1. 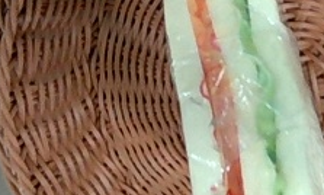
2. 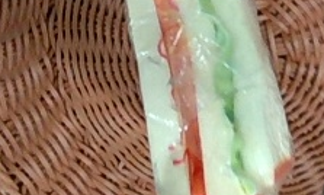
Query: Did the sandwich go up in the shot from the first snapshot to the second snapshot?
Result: Yes
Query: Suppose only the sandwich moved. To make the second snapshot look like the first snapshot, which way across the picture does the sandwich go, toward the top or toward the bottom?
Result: Toward the bottom
